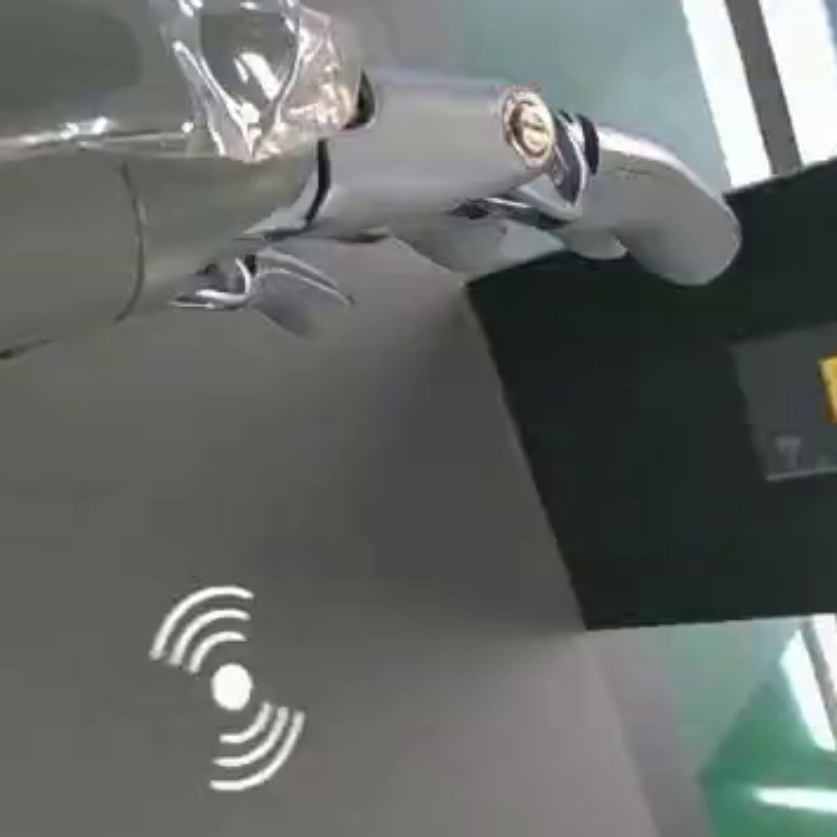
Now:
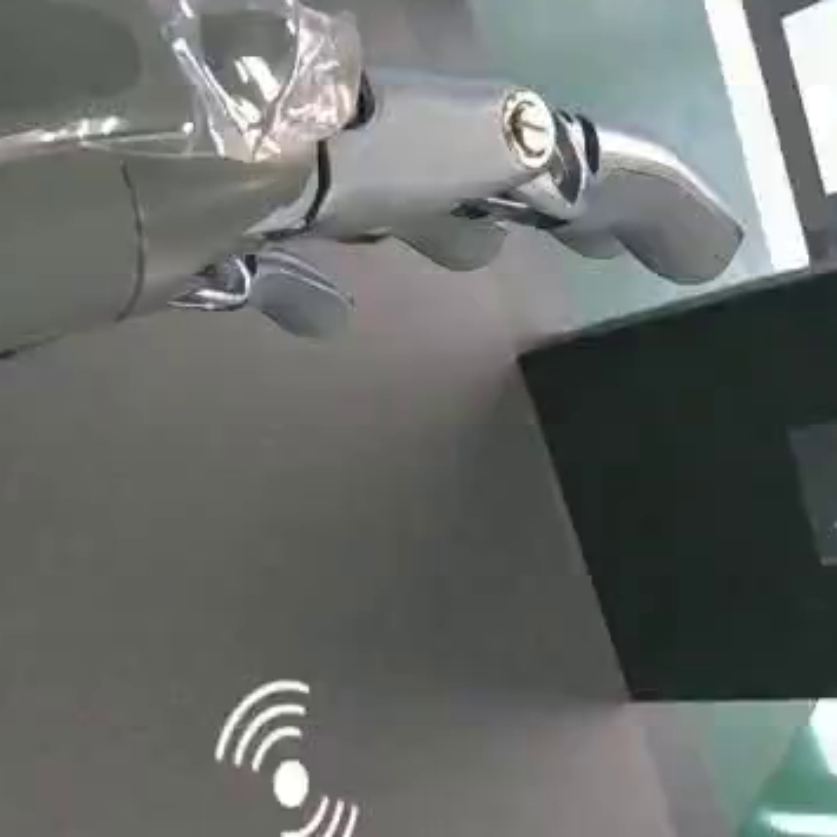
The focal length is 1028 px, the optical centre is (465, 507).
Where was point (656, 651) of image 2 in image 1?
[611, 575]
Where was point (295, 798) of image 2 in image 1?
[236, 701]
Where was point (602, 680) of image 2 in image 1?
[554, 605]
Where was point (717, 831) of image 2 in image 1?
[677, 761]
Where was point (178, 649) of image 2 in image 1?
[113, 545]
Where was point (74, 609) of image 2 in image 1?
[4, 498]
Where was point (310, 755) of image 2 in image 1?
[252, 659]
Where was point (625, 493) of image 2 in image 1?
[575, 418]
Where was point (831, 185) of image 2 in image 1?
[807, 152]
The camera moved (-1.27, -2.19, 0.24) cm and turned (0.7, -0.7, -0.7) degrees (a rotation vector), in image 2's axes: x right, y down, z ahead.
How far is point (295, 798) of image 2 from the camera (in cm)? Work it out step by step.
In image 1: (236, 701)
Lens distortion: small
Without the rotation = (236, 701) rotated by (-0.7, 0.7, 0.7) degrees = (246, 711)
Disparity in y = 711 - 798 = -87 px
Pixels from centre = 711 - 507 = 204 px
Depth = (focal length * move down - pixels from centre * move ahead) / disparity = (1028 * (-2.19) - 204 * 0.24) / (-87) = (-2251.32 - 48.96) / (-87) = -2300.28 / (-87) = 26.4 cm
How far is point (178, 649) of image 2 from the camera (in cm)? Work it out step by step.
In image 1: (113, 545)
Lens distortion: small
Without the rotation = (113, 545) rotated by (-0.7, 0.7, 0.7) degrees = (126, 553)
Disparity in y = 553 - 649 = -96 px
Pixels from centre = 553 - 507 = 46 px
Depth = (focal length * move down - pixels from centre * move ahead) / disparity = (1028 * (-2.19) - 46 * 0.24) / (-96) = (-2251.32 - 11.04) / (-96) = -2262.36 / (-96) = 23.6 cm
